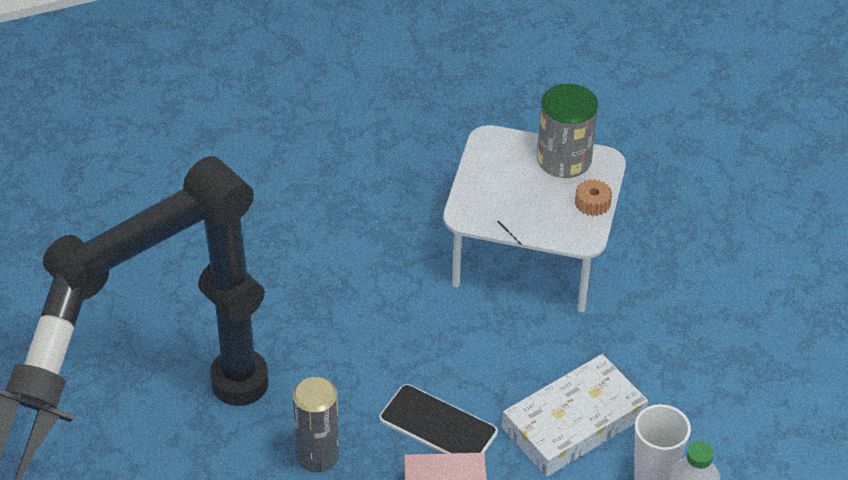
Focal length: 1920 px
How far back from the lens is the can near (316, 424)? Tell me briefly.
2.30 meters.

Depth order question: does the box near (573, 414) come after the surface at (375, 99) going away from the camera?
Nope.

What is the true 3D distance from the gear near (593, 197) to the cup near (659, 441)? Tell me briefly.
~0.34 meters

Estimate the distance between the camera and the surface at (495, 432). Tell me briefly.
Looks like 2.42 meters.

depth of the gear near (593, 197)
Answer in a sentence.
That's 2.49 meters.

